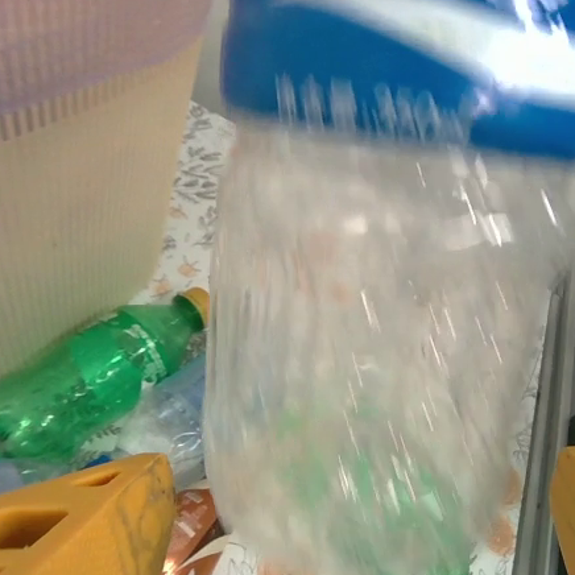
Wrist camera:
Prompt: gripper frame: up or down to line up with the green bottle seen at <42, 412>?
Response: It's down.

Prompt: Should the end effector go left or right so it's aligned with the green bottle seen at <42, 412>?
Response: That's left.

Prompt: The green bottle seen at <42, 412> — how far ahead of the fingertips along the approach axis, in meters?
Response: Close to 0.159 meters.

